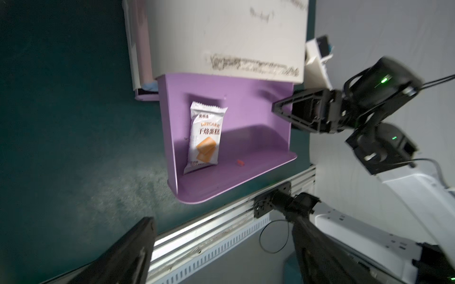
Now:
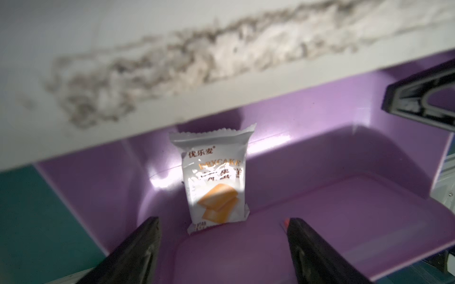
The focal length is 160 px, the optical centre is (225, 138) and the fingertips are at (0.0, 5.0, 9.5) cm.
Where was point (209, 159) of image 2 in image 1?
[206, 121]
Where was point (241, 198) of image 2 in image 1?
[217, 149]
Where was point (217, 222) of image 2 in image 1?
[204, 161]
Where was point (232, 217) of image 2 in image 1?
[211, 159]
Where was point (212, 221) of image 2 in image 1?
[201, 161]
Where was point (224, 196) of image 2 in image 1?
[209, 145]
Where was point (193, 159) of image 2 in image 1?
[199, 119]
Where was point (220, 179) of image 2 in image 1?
[209, 134]
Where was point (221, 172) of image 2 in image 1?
[210, 130]
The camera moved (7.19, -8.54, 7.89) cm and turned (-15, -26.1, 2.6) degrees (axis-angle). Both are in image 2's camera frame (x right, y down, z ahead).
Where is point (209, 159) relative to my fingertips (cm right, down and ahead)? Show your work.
In image 1: (206, 121)
Lens distortion: small
With the camera's turn undone = (206, 121) rotated by (15, 26.1, -2.6) degrees = (281, 73)
Disparity in y = 73 − 159 = -86 px
Pixels from centre = 73 − 138 = -65 px
Depth = (focal length × move down − pixels from centre × move ahead) ÷ disparity = (160 × (-8.54) − (-65) × 7.89) ÷ (-86) = (-1366.4 − (-512.85)) ÷ (-86) = -853.55 ÷ (-86) = 9.9 cm
Right of the camera = (x − centre x) × depth ÷ focal length = (209 − 225) × 9.9 ÷ 160 = -1.0 cm
Down from the camera = (y − centre y) × depth ÷ focal length = (159 − 138) × 9.9 ÷ 160 = 1.3 cm
From the fingertips = (right, down, depth) − fingertips = (-1.0, 1.3, 9.9) − (0.0, 5.0, 9.5) = (-1.0, -3.7, 0.4) cm
Between the fingers? no
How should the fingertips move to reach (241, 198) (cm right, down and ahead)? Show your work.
In image 1: (217, 149)
Lens distortion: small
With the camera's turn undone = (217, 149) rotated by (15, 26.1, -2.6) degrees = (294, 104)
Disparity in y = 104 − 198 = -94 px
Pixels from centre = 104 − 138 = -34 px
Depth = (focal length × move down − pixels from centre × move ahead) ÷ disparity = (160 × (-8.54) − (-34) × 7.89) ÷ (-94) = (-1366.4 − (-268.26)) ÷ (-94) = -1098.14 ÷ (-94) = 11.7 cm
Right of the camera ≈ 1.2 cm
Down from the camera ≈ 4.1 cm
From the fingertips = (right, down, depth) − fingertips = (1.2, 4.1, 11.7) − (0.0, 5.0, 9.5) = (1.2, -0.9, 2.2) cm
Between the fingers? no
